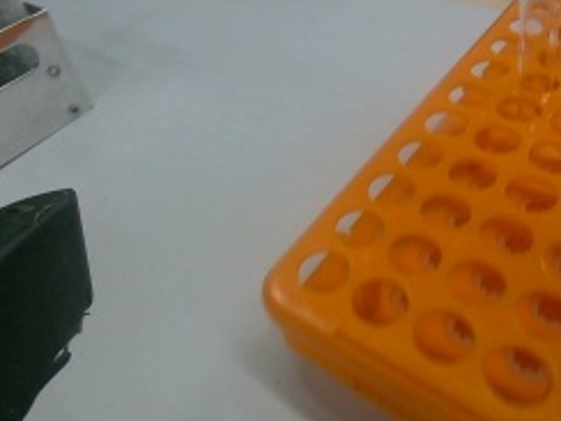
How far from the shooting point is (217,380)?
8.05 inches

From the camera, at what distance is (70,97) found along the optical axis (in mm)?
347

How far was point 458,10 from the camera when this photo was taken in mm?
368

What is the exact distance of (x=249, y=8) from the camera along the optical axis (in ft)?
1.412

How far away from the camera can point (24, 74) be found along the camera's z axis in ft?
1.048

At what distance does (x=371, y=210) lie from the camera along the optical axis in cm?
18.6

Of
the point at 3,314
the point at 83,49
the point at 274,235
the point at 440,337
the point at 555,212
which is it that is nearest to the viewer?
the point at 3,314

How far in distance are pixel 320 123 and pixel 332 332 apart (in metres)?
0.174

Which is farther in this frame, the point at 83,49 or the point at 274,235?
the point at 83,49

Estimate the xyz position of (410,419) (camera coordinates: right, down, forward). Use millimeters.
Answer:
(43, 69, 164)

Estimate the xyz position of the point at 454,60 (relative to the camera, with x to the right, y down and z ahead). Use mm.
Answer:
(115, -99, 325)

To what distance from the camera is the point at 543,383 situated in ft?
0.444

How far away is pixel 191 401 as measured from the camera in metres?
0.201

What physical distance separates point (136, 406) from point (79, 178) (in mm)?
160

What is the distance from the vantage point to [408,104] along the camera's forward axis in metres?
0.303

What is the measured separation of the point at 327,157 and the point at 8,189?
19.9 centimetres

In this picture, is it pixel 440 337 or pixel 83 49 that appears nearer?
pixel 440 337

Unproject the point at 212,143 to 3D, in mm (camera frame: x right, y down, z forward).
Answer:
(-42, -41, 311)

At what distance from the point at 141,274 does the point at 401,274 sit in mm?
139

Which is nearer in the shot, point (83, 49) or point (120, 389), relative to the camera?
point (120, 389)

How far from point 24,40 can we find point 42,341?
0.959 ft

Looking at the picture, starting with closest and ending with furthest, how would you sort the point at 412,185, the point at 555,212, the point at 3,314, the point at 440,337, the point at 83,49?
the point at 3,314 < the point at 440,337 < the point at 555,212 < the point at 412,185 < the point at 83,49

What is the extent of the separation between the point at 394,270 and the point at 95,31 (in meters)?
0.394
